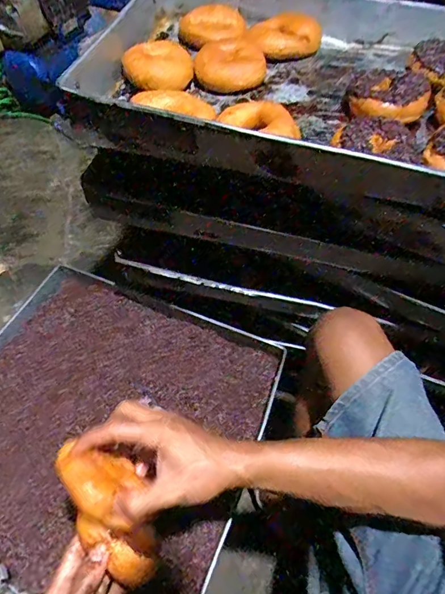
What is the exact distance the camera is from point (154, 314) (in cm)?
75.9

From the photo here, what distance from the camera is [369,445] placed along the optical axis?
0.416 meters

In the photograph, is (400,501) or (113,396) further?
(113,396)

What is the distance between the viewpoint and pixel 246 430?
0.649 meters

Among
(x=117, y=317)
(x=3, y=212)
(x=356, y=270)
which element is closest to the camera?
(x=356, y=270)

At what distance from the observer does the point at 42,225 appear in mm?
1180

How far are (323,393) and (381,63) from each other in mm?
475

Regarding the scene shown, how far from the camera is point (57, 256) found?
3.687 ft

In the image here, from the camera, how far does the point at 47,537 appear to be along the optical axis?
0.555 metres

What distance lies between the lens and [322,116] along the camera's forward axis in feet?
1.697

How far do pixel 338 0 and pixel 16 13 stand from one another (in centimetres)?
101.9

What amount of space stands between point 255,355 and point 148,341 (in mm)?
193

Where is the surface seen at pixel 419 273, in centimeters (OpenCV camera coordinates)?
(24.7, -3.0, 51.7)

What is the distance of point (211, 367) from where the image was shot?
2.375ft

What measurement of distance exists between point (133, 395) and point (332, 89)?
556 millimetres

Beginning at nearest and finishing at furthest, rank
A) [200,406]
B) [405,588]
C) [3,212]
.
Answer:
[405,588] < [200,406] < [3,212]

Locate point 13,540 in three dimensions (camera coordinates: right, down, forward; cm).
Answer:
(-28.1, 32.8, 55.4)

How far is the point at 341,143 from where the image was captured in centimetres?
43.4

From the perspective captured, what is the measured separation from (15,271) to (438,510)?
1078 millimetres

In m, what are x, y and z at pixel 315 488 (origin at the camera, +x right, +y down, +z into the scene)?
(0.090, 0.183, 0.395)

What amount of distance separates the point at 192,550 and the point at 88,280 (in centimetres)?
48.5

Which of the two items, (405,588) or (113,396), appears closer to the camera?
(405,588)

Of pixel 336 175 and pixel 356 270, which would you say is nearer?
pixel 336 175
